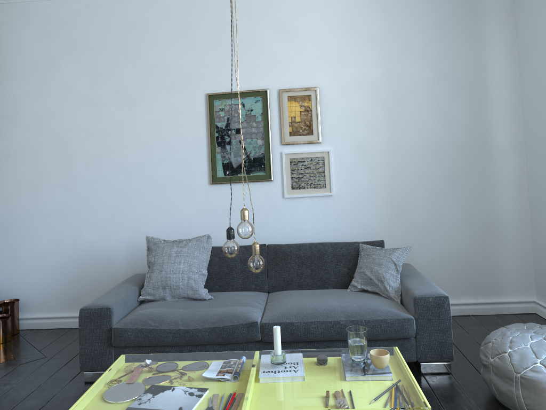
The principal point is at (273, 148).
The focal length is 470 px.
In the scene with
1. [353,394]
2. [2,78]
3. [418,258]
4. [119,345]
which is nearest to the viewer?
[119,345]

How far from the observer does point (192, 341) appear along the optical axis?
2.96m

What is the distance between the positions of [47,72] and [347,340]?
360 centimetres

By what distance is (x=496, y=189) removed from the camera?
4050mm

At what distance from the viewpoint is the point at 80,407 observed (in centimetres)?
949

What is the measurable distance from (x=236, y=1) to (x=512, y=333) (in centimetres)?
332

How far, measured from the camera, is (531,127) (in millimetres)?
3922

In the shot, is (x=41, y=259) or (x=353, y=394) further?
(x=353, y=394)

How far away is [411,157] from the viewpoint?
4.10m

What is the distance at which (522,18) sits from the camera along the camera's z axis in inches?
157

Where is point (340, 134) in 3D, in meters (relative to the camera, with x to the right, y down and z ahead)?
(0.60, -0.12, 4.15)

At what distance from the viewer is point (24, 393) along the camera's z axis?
292 cm

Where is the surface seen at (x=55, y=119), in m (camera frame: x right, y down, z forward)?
(-1.99, -0.27, 4.29)

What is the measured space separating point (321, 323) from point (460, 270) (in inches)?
67.6

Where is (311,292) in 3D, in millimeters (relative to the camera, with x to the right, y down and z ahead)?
(286, 1076, 3517)

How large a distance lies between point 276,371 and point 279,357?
988 cm

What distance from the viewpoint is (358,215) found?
4.11m

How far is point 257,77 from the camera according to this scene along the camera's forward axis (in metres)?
4.21

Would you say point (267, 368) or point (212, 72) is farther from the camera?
point (267, 368)

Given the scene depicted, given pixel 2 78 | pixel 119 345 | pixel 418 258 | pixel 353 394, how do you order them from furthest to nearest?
pixel 353 394 → pixel 2 78 → pixel 418 258 → pixel 119 345

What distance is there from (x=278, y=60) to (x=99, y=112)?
5.55ft

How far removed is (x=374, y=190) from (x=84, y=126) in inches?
105

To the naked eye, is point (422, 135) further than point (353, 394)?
No
